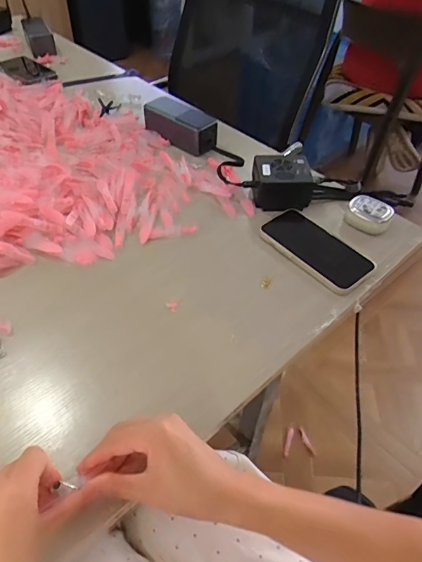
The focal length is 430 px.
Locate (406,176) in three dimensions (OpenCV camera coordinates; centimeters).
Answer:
(87.1, -46.6, 190.7)

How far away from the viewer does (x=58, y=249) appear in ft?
1.74

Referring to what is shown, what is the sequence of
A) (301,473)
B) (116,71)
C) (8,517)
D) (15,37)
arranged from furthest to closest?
(301,473), (15,37), (116,71), (8,517)

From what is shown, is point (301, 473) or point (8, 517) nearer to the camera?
point (8, 517)

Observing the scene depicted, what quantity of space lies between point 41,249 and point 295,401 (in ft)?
2.89

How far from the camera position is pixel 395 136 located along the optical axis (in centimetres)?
168.3

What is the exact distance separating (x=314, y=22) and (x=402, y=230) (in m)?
0.55

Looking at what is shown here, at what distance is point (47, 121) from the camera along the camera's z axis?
72.2 centimetres

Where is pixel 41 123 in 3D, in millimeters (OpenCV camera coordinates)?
(-284, -264, 717)

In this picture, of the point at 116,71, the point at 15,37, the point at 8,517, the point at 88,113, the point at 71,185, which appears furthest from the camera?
the point at 15,37

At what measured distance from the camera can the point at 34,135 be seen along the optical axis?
698 mm

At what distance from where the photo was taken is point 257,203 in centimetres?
60.0

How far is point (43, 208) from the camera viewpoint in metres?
0.56

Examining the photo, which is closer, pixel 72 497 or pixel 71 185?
pixel 72 497

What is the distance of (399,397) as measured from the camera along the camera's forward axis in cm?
126.1

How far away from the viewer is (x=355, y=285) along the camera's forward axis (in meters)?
0.50

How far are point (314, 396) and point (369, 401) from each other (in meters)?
0.20

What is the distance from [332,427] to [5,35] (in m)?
1.26

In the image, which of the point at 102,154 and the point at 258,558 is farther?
the point at 102,154

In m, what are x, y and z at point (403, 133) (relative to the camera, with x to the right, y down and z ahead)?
(0.753, -0.579, 1.672)

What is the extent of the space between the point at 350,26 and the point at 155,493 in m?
1.54

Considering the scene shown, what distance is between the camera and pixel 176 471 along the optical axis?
1.045 ft

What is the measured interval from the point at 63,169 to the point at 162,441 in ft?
1.49
